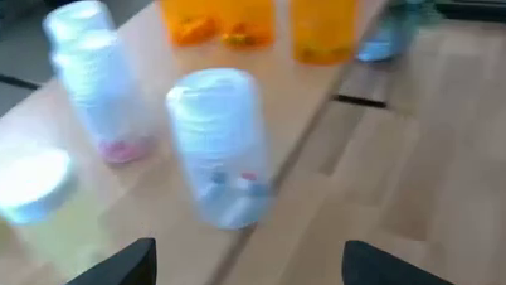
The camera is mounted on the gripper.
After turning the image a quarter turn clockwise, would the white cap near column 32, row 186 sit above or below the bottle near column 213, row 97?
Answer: above
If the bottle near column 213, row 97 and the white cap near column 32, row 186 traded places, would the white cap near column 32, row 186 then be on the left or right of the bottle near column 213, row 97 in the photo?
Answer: right
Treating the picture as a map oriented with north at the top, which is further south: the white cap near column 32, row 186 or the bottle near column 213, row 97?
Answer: the white cap
